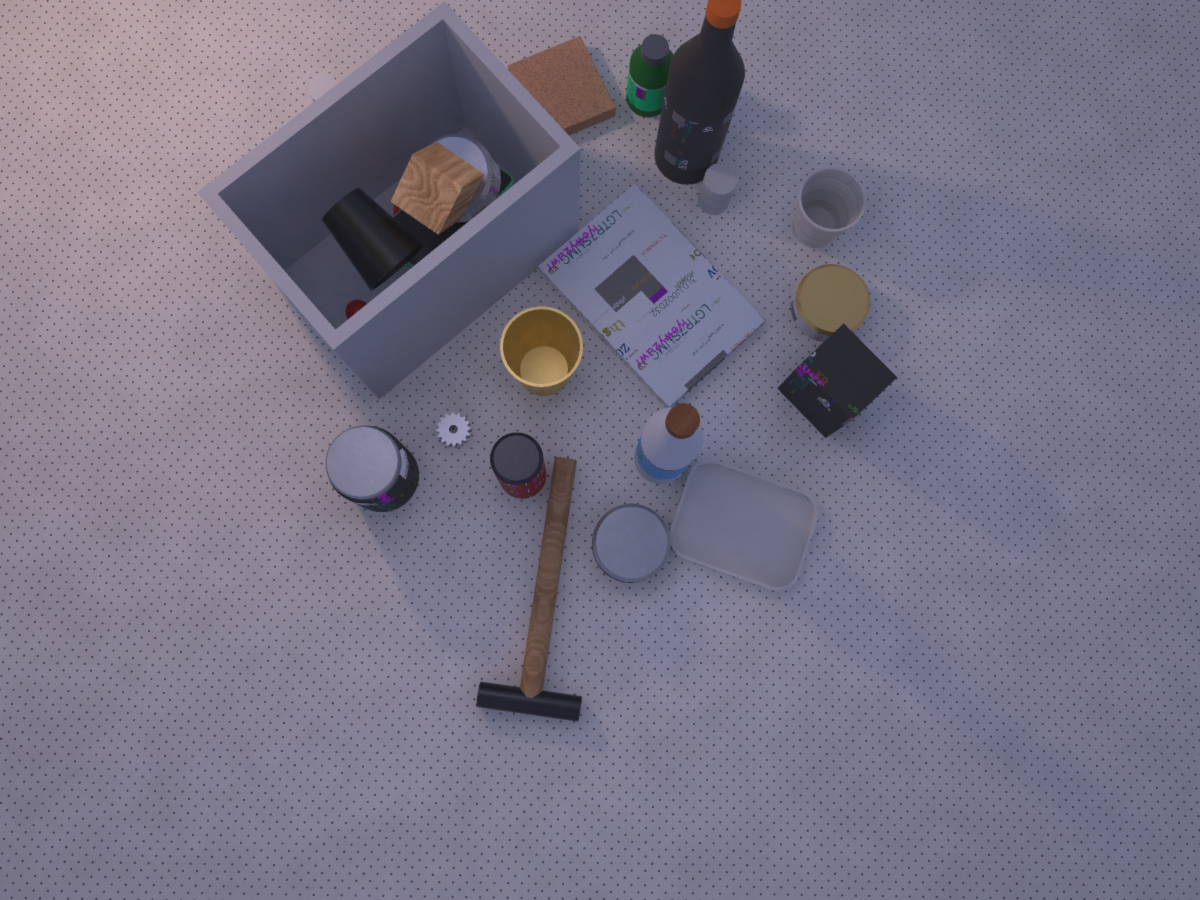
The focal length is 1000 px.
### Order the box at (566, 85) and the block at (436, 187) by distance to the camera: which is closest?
the block

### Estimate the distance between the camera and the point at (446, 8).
about 96.4 cm

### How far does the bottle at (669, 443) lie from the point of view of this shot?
about 94.3 cm

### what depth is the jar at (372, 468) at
about 99.5 cm

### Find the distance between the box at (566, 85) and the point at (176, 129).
about 46.1 cm

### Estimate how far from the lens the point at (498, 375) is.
about 113.3 cm

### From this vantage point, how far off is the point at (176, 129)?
about 116.8 cm

